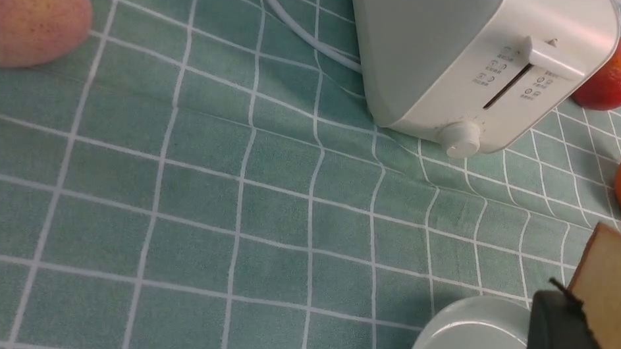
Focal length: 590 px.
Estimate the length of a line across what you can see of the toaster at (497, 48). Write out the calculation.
True span: about 18.6 cm
Edges: (359, 48), (615, 48)
Span in pixels = 615 - 359 = 256 px
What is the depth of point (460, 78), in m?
0.391
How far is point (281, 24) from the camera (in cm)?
44.2
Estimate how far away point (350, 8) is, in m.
0.504
